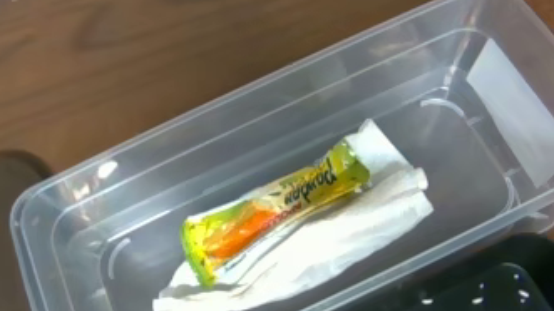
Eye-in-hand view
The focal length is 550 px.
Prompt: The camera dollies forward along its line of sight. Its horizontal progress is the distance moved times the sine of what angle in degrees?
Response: 25 degrees.

